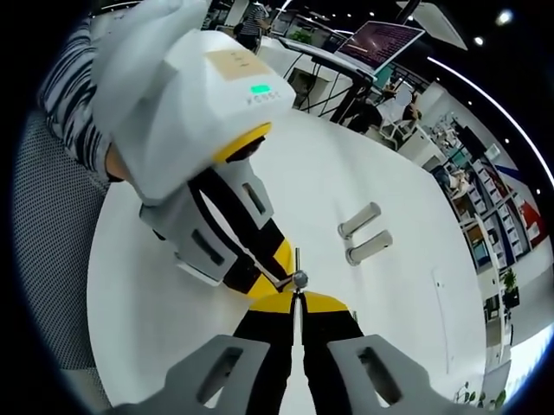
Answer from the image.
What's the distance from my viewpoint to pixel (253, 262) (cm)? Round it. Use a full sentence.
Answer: In camera coordinates, pixel (253, 262) has a depth of 13 cm.
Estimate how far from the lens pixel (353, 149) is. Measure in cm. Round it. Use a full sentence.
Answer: Pixel (353, 149) appears at a camera distance of 43 cm.
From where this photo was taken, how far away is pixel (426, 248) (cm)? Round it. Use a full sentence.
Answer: From the viewpoint of this photo, pixel (426, 248) is 34 cm away.
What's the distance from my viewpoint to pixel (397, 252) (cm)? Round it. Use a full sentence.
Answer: From where the picture was taken, pixel (397, 252) is about 28 cm away.
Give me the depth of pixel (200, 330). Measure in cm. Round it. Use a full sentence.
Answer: The z-distance from the camera to pixel (200, 330) is 12 cm.
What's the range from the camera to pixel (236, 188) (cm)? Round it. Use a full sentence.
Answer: Looking through the camera, pixel (236, 188) is about 12 cm away.
